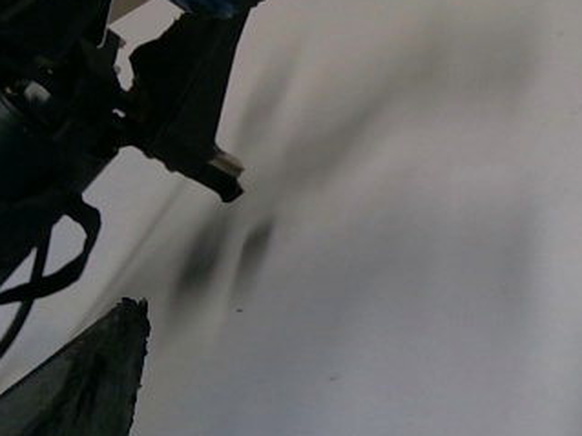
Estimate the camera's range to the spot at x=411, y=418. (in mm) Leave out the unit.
222
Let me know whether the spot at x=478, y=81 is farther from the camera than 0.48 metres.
Nope
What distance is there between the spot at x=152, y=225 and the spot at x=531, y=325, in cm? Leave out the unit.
25.2
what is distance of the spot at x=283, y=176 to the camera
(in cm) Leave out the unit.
35.7
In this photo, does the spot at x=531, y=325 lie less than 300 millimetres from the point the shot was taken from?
Yep
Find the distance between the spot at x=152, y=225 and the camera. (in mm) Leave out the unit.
415
